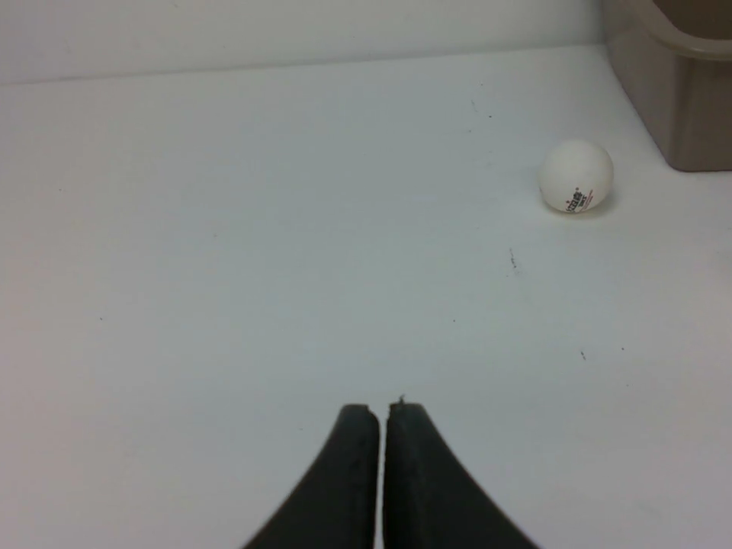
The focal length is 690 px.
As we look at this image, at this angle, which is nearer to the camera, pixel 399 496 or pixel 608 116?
pixel 399 496

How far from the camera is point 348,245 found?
38.0cm

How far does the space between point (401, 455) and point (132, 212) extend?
35.5 cm

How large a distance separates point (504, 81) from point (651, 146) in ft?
0.41

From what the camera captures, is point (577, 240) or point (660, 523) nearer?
point (660, 523)

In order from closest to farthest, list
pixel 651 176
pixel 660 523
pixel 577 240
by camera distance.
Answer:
pixel 660 523 < pixel 577 240 < pixel 651 176

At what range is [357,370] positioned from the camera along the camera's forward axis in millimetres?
312

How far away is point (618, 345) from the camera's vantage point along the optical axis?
31.8cm

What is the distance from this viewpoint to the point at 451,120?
1.570 feet

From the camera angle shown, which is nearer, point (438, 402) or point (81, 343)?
point (438, 402)

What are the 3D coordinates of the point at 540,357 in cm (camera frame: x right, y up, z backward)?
(8.0, -3.8, -31.4)

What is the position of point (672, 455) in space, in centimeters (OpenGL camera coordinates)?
(12.2, -7.2, -27.4)

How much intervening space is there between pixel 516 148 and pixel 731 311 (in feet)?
0.56

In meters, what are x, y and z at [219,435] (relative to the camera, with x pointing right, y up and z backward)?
(-0.061, -0.068, -0.289)

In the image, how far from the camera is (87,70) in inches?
21.74

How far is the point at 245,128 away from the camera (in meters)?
0.48

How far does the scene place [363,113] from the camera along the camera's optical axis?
0.49 m

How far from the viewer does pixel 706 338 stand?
0.32 metres

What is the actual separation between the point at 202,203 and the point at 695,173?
0.974ft

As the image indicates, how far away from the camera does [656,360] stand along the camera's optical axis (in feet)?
1.02

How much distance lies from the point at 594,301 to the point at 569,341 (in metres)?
0.03

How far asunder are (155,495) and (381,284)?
0.15m

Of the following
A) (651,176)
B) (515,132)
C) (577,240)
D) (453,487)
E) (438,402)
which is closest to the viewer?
(453,487)
